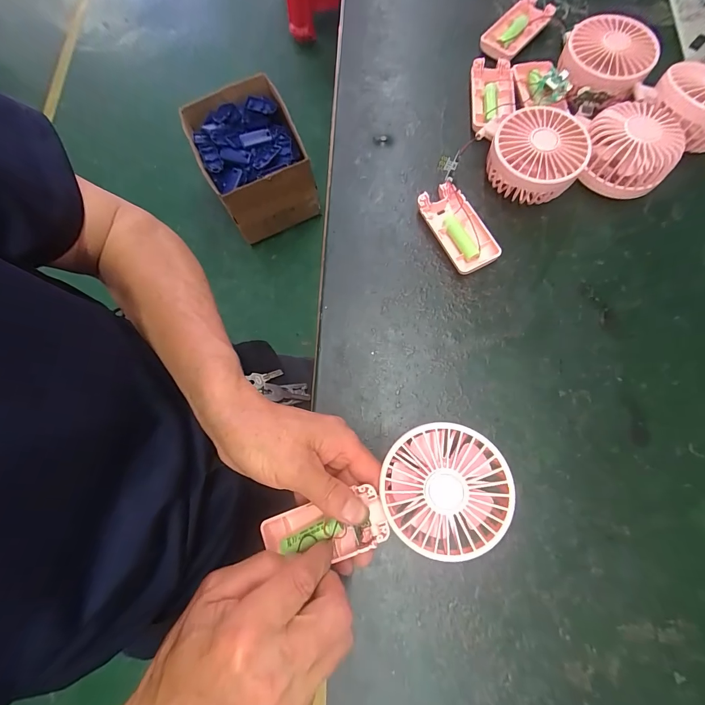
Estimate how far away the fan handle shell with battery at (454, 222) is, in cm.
35.0
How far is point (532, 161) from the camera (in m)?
0.322
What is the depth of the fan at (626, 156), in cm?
34.5
